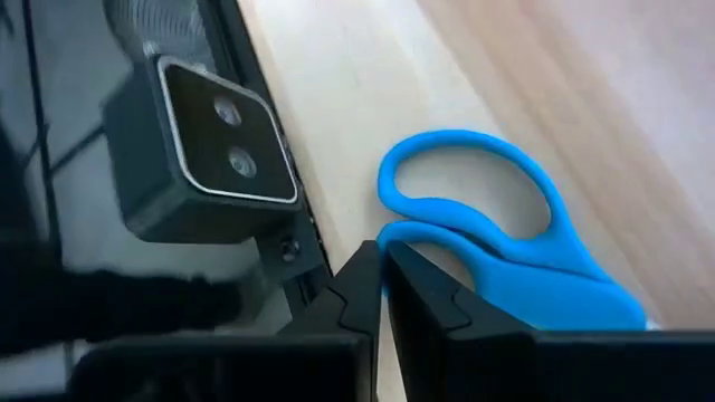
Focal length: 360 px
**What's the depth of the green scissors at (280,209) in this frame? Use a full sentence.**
This photo doesn't show any green scissors.

**Now find how far the spot at (647,35) is from the spot at (695,80). Use a full sentence.**
As the crow flies, the spot at (695,80) to the spot at (647,35) is 0.017 meters.

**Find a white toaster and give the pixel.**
This photo doesn't show any white toaster.

**The spot at (425,197) to the spot at (599,171), how far? Use a full sentence.**
The spot at (599,171) lies at a distance from the spot at (425,197) of about 0.047 meters.

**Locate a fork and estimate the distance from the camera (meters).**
This image doesn't seem to have a fork in it.

